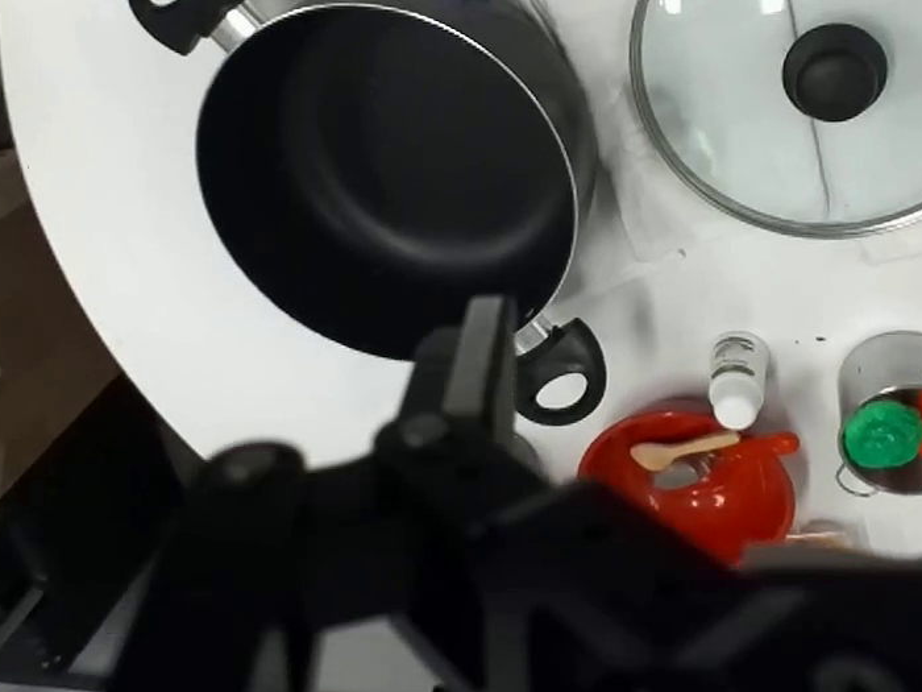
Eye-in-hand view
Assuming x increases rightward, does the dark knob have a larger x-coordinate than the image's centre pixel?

yes

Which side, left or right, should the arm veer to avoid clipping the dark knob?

left

